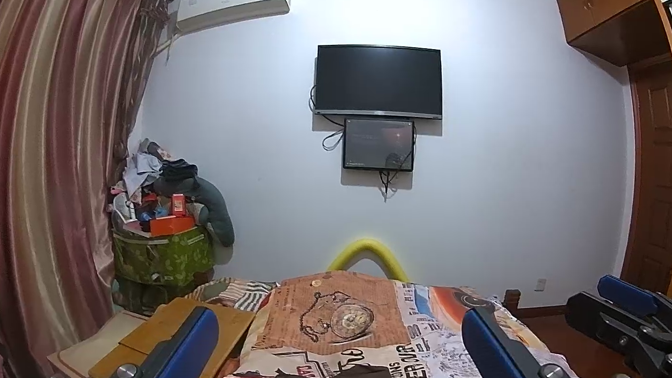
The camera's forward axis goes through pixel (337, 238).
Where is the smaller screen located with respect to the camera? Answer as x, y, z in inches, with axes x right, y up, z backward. 8.3, 17.3, -60.2
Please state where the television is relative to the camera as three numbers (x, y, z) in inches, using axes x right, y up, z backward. 8.7, 31.2, -57.3
